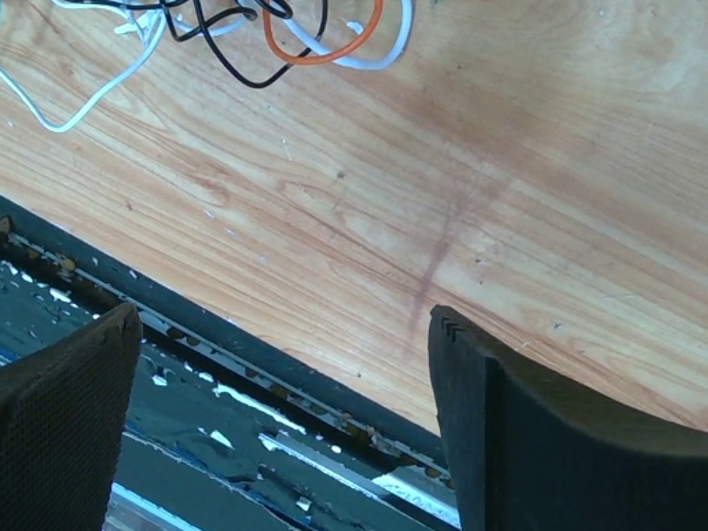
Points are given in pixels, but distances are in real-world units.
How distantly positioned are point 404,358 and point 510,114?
0.11m

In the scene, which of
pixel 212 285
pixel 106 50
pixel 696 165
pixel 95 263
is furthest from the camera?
pixel 95 263

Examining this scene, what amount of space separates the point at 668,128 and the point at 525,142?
0.04 metres

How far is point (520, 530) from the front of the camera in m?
0.09

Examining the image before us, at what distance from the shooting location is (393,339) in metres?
0.24

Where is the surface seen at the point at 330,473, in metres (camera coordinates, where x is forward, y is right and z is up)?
(0.298, -0.012, -0.103)

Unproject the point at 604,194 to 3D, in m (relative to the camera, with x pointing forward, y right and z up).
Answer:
(0.194, 0.079, 0.023)

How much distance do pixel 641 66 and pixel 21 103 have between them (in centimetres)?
22.1

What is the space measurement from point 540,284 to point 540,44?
83 mm

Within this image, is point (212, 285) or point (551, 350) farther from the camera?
point (212, 285)

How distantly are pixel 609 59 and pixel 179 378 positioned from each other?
229mm

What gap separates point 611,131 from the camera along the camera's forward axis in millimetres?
183

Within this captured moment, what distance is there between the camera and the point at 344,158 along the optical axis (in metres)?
0.21

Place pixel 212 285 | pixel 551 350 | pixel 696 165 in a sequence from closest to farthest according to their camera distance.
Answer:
pixel 696 165 → pixel 551 350 → pixel 212 285

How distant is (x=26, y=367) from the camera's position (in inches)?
3.78

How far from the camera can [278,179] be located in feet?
0.71

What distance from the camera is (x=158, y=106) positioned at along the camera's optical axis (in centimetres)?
21.2

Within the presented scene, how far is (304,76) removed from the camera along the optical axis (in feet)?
0.64

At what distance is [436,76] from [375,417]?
162 millimetres

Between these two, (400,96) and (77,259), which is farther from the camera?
(77,259)

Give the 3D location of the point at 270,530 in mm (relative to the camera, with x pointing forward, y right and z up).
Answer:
(328, -47, -146)

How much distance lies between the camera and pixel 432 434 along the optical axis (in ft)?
0.91
